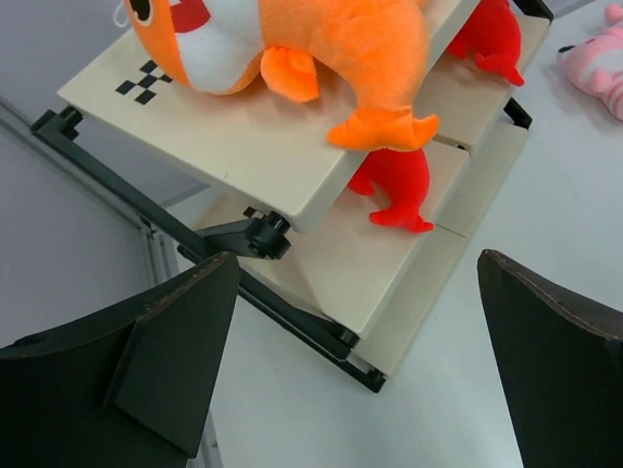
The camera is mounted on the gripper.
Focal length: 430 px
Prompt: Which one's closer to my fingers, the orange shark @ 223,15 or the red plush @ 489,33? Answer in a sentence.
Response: Of the orange shark and the red plush @ 489,33, the one with less distance to the fingertips is the orange shark.

